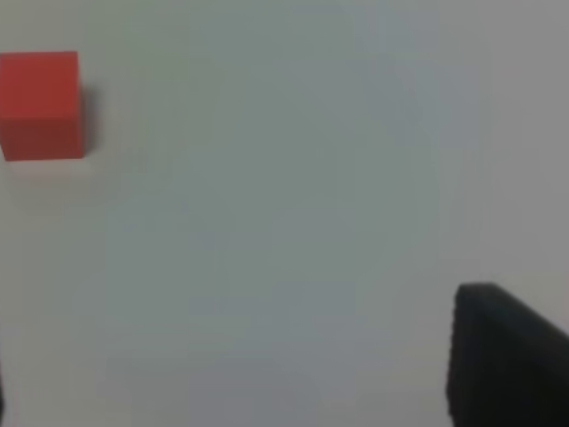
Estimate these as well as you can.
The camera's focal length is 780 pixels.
How much further along its pointing direction must the tool tip go to reach the level of the red cube?
(A) 0.258 meters
(B) 0.133 meters

A

gripper to the red cube: go left or go right?
(A) left
(B) right

A

